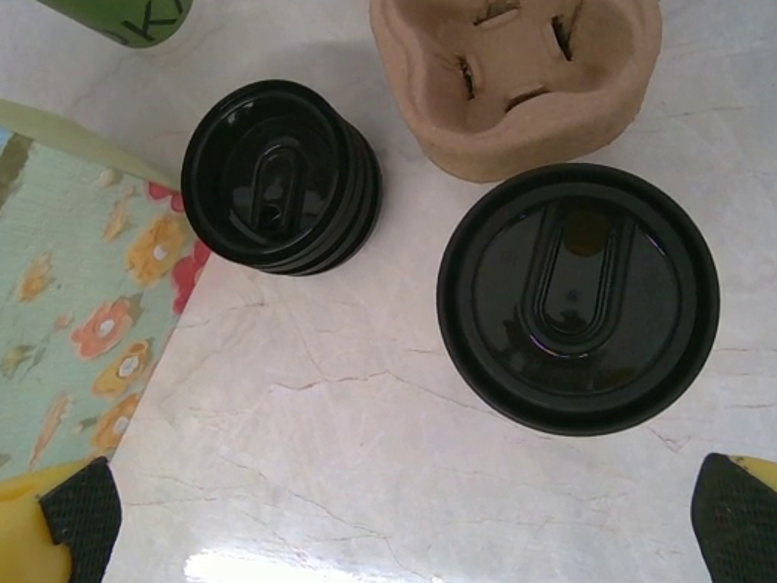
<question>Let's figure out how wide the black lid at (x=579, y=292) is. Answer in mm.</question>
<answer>~87 millimeters.</answer>
